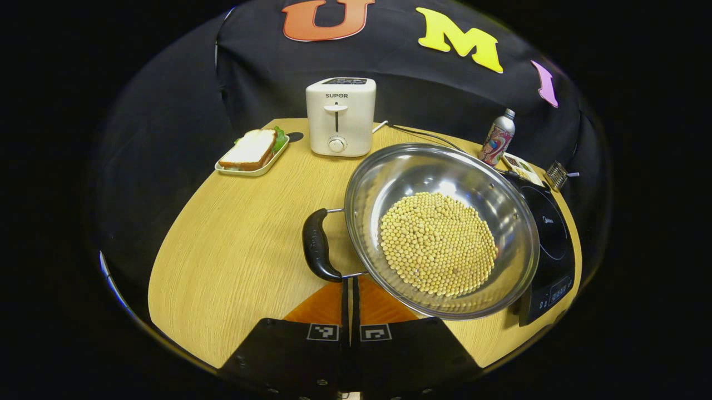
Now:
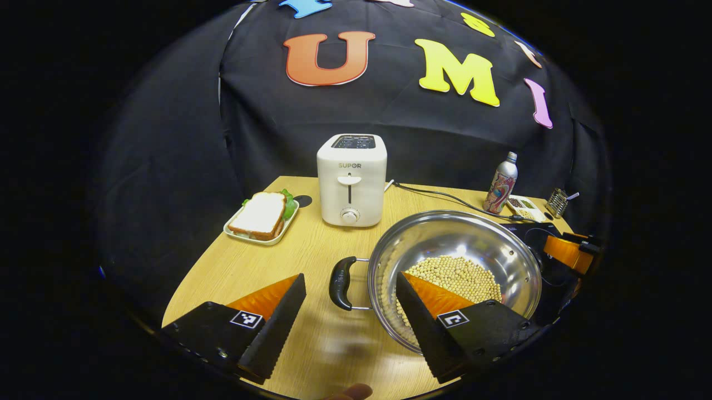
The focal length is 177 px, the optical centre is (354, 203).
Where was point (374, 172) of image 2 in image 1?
[361, 103]
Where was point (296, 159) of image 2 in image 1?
[290, 104]
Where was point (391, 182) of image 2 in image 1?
[384, 123]
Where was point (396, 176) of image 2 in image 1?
[391, 119]
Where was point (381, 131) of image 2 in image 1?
[377, 78]
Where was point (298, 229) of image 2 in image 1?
[286, 160]
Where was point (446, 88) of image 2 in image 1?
[446, 48]
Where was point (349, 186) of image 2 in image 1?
[336, 114]
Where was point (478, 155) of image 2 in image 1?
[477, 111]
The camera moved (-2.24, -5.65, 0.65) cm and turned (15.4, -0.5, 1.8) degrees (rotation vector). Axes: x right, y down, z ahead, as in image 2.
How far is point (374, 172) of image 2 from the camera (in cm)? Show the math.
Same point in image 1: (361, 103)
Lens distortion: too large to triangulate
Depth by eye: about 27.0 cm
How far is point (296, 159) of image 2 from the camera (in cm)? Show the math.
Same point in image 1: (290, 104)
Lens distortion: too large to triangulate
Depth by eye: about 56.0 cm
